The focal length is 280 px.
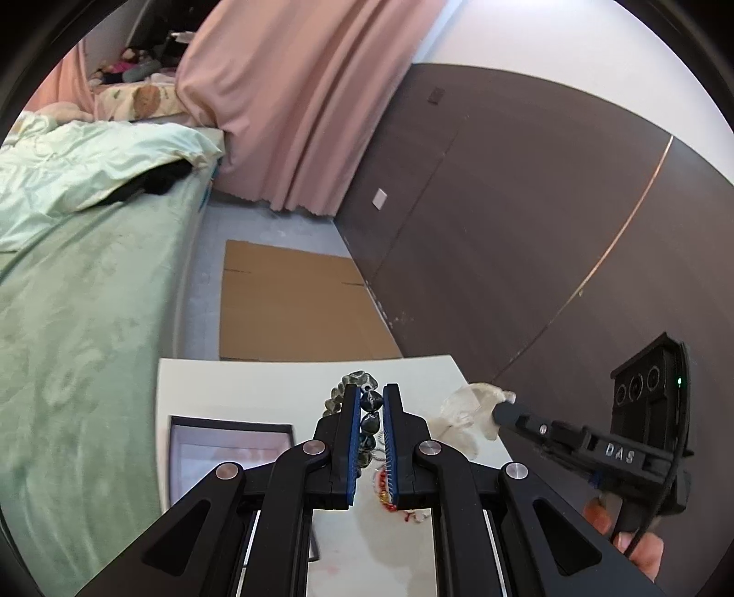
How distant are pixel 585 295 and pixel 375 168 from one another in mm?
1245

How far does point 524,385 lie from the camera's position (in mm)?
682

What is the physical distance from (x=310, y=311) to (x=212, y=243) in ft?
1.90

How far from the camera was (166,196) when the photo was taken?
0.47 meters

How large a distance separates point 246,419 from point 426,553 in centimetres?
23.6

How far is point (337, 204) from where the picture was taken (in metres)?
1.65

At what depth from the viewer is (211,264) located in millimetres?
1025

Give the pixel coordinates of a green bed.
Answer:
[82, 295]

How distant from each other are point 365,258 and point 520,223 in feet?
2.78

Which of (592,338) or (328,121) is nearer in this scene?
(592,338)

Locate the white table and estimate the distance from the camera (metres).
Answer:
(257, 380), 0.294 metres

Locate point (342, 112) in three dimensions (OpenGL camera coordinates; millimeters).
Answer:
(-142, 1092, -1199)

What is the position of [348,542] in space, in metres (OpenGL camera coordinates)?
(-0.019, -0.208, -0.203)

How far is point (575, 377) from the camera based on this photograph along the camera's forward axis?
55.7cm

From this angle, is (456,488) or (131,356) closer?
(456,488)

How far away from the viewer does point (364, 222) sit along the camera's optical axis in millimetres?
1452

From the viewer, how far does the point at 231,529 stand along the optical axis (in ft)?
0.16

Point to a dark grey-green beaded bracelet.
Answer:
(369, 422)

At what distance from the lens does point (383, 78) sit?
109.4 centimetres

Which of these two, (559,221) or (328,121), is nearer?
(559,221)
